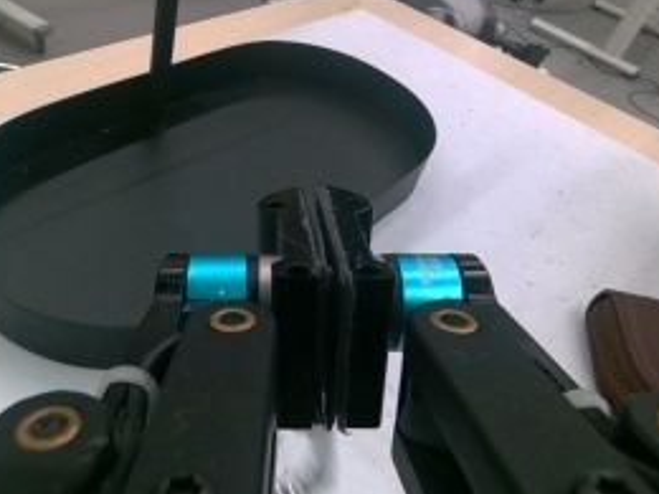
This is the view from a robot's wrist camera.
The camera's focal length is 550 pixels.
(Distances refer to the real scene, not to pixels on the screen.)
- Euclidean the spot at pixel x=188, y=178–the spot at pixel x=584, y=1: 332 cm
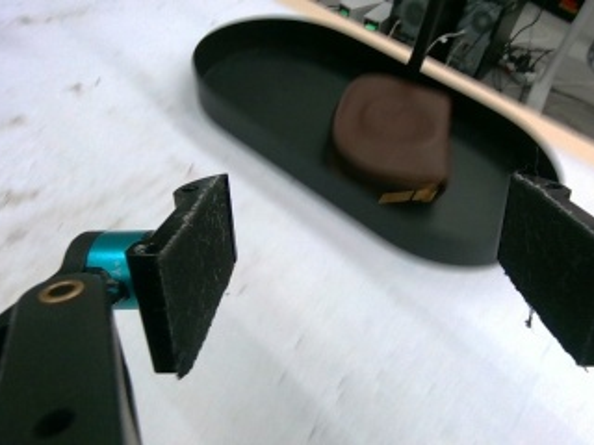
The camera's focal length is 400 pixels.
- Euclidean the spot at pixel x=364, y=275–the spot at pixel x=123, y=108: 22 cm
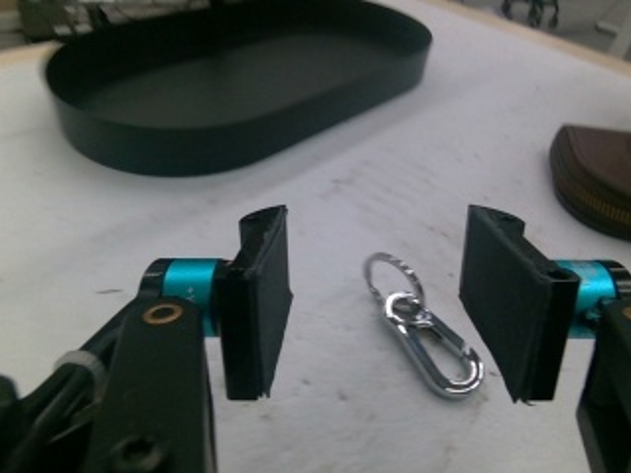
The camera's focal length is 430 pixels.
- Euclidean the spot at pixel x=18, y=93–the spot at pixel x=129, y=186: 13 cm
